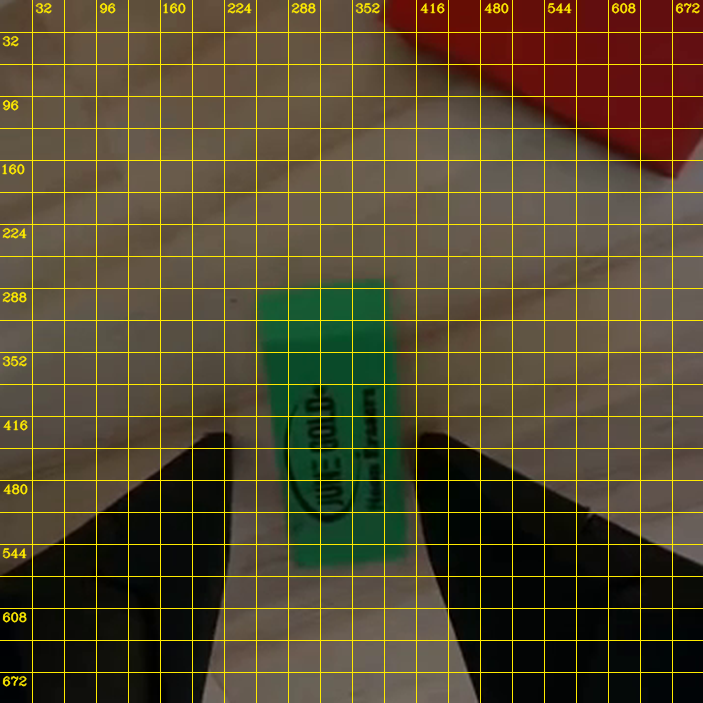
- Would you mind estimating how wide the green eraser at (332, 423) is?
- 20 millimetres.
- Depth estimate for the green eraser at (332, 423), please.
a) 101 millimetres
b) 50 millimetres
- a) 101 millimetres
